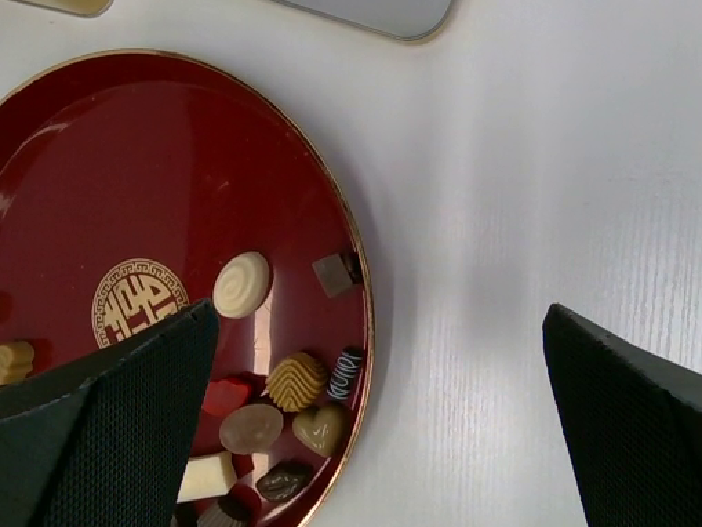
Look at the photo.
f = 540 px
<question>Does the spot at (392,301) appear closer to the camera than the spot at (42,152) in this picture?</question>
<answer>Yes.</answer>
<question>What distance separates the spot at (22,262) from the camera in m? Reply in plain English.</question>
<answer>Somewhere near 0.358 m.</answer>
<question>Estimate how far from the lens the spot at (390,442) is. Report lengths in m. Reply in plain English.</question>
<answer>0.286 m or so.</answer>
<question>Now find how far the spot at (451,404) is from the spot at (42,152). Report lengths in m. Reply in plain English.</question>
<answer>~0.295 m</answer>
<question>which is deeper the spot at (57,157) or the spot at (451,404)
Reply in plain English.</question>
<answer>The farther one is the spot at (57,157).</answer>
